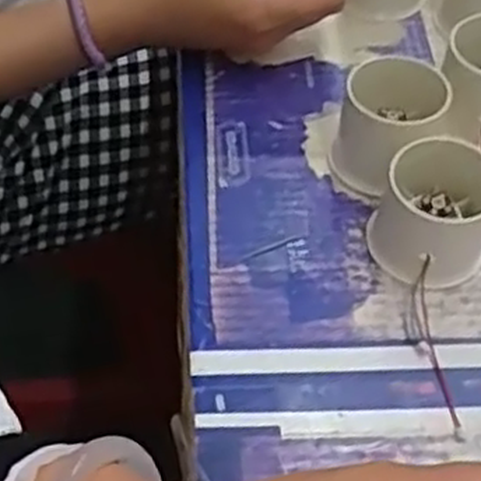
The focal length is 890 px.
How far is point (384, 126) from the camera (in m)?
0.43
